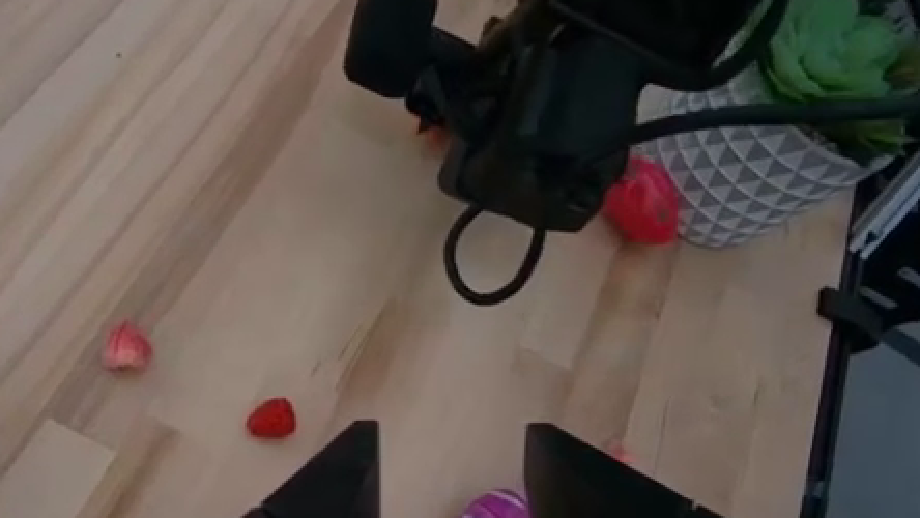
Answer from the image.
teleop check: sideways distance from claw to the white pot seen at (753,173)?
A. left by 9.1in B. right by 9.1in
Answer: B. right by 9.1in
